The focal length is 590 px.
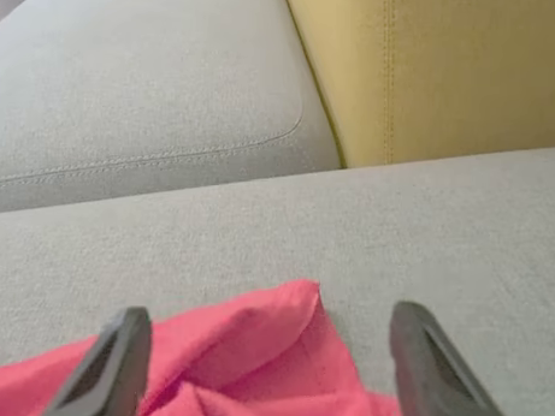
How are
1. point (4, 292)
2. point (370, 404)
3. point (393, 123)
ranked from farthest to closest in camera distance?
point (393, 123) → point (4, 292) → point (370, 404)

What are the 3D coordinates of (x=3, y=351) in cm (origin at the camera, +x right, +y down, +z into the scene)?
(-13.8, 7.2, 28.6)

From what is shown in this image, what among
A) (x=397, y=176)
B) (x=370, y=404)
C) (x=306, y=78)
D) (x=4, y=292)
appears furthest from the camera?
(x=306, y=78)

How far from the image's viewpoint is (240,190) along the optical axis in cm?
43.3

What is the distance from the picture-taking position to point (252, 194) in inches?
16.70

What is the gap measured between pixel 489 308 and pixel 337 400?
0.111 m

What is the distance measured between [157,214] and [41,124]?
0.297 metres

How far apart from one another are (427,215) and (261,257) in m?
0.107

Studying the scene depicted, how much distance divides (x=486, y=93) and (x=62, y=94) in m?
0.453

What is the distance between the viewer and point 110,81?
2.287ft

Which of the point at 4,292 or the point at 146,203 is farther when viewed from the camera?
the point at 146,203

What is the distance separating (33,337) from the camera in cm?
29.4

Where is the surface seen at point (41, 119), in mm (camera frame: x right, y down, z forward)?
(-254, -94, 644)

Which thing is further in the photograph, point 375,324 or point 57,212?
point 57,212

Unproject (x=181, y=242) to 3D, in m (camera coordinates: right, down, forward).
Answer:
(-0.060, 0.022, 0.366)

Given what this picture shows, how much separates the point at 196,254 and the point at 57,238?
0.352ft

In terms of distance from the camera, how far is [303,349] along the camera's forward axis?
10.02 inches

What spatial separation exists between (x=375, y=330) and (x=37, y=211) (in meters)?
0.289

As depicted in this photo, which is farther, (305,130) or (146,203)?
(305,130)

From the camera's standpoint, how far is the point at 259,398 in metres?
0.232

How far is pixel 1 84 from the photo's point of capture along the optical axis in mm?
734

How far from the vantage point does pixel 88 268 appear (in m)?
0.346

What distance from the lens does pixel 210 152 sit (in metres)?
0.596
